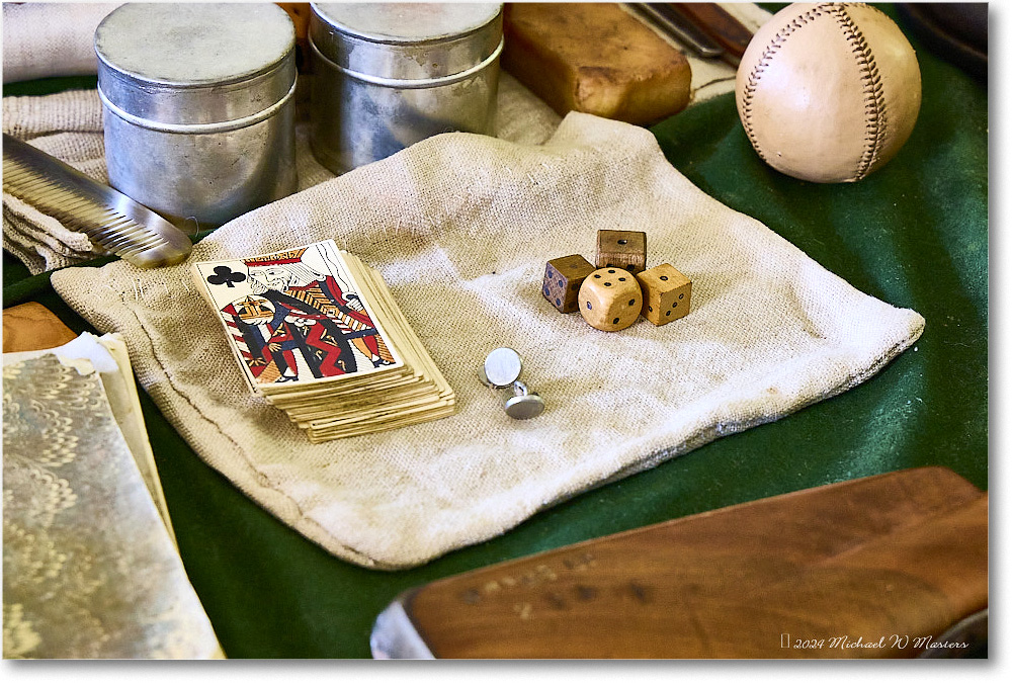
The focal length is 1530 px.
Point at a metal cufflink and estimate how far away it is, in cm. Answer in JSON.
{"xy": [509, 377], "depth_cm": 53.7}
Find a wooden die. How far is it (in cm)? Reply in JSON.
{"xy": [610, 300], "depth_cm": 55.2}
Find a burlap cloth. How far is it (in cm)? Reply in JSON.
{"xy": [490, 302], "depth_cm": 57.8}
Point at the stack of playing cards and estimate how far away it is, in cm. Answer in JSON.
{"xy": [324, 341], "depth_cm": 52.7}
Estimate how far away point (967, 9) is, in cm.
69.3
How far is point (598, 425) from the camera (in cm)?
52.6
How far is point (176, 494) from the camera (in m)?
0.50
